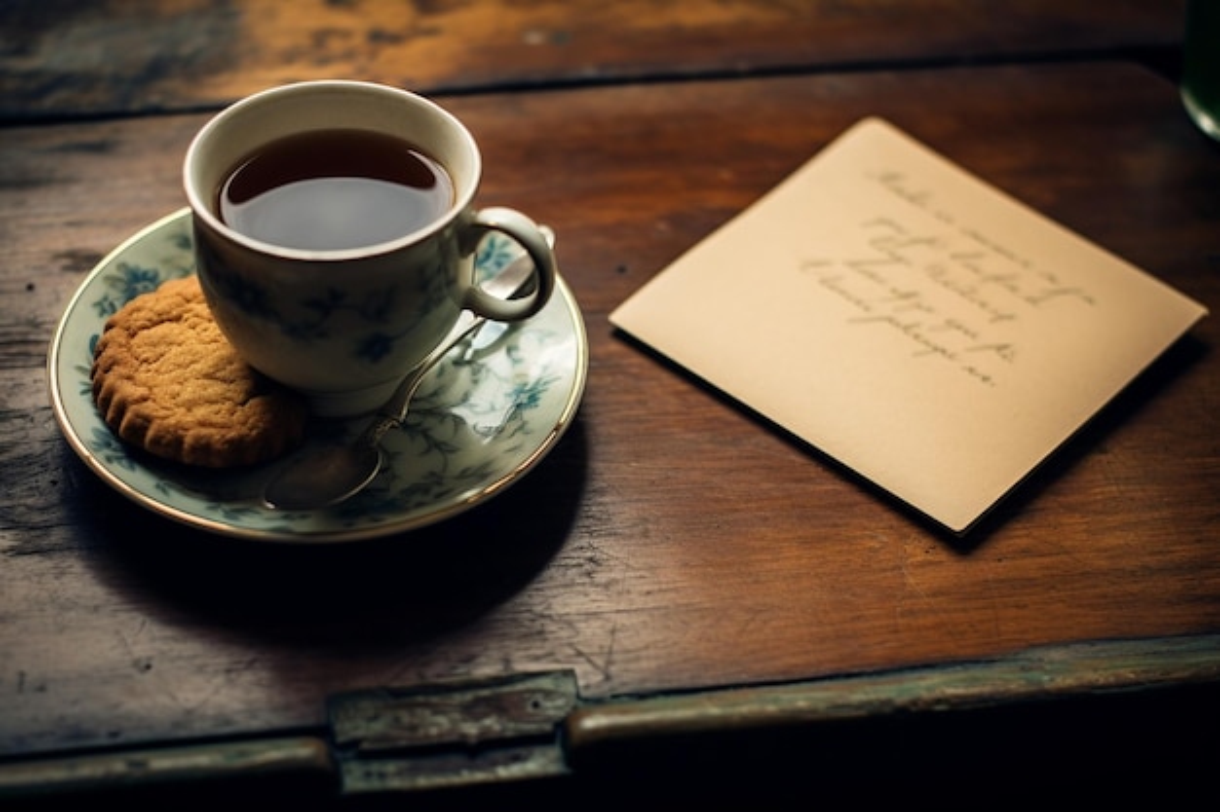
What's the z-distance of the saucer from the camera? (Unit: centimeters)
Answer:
54.2
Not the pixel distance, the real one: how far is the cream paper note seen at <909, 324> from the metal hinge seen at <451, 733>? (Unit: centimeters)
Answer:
19.9
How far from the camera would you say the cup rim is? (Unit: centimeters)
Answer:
50.3
